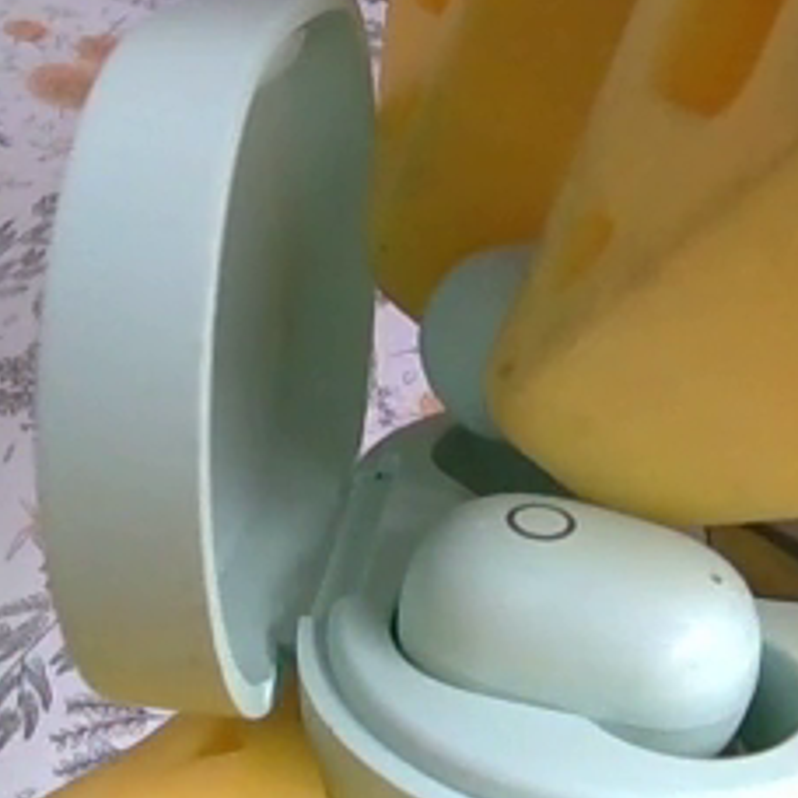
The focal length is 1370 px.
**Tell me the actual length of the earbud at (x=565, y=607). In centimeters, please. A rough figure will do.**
around 2 cm

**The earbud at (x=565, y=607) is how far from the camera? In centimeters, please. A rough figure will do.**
around 8 cm

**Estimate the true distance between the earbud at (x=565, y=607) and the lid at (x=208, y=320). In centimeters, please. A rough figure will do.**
around 3 cm

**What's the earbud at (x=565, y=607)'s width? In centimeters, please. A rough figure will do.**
around 1 cm

